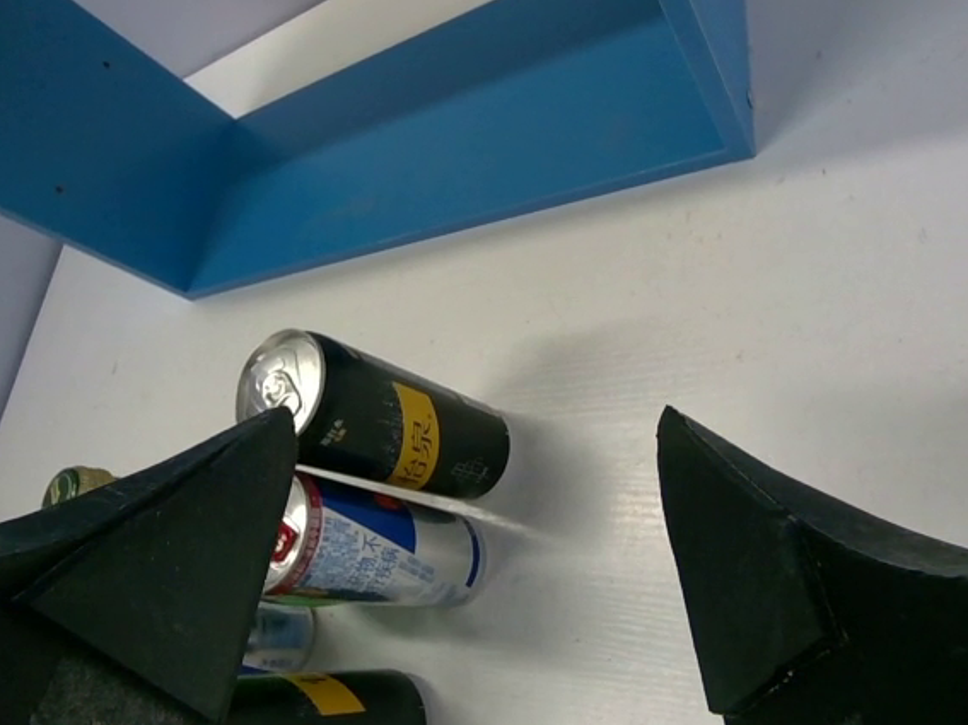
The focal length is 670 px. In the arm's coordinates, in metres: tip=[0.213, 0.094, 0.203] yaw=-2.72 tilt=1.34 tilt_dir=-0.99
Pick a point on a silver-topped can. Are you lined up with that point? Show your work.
Silver-topped can: at (352, 545)
Where the gripper would land, going straight down: (731, 536)
Error right in the picture ~ -0.128 m
Error up in the picture ~ -0.007 m
Picture right, in the arm's axes = (cos(yaw), sin(yaw)) = (cos(-2.72), sin(-2.72)) = (-0.912, -0.409)
Picture up, in the arm's axes = (-sin(yaw), cos(yaw)) = (0.409, -0.912)
Move = error right * picture right + error up * picture up = -0.128 * (-0.912, -0.409) + (-0.007) * (0.409, -0.912) = (0.114, 0.059) m
Target = tip + move = (0.213, 0.094) + (0.114, 0.059) = (0.327, 0.153) m
Length of the move = sqrt(0.114**2 + 0.059**2) = 0.128 m
Lined up (within 0.02 m)? 0.128 >= 0.02, so no
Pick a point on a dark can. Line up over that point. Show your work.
Dark can: at (371, 420)
Where the gripper would land, going straight down: (731, 536)
Error right in the picture ~ -0.113 m
Error up in the picture ~ 0.042 m
Picture right, in the arm's axes = (cos(yaw), sin(yaw)) = (cos(-2.72), sin(-2.72)) = (-0.912, -0.409)
Picture up, in the arm's axes = (-sin(yaw), cos(yaw)) = (0.409, -0.912)
Move = error right * picture right + error up * picture up = -0.113 * (-0.912, -0.409) + 0.042 * (0.409, -0.912) = (0.120, 0.008) m
Target = tip + move = (0.213, 0.094) + (0.120, 0.008) = (0.333, 0.102) m
Length of the move = sqrt(0.120**2 + 0.008**2) = 0.120 m
Lined up to begin with (within 0.02 m)? 0.120 >= 0.02, so no
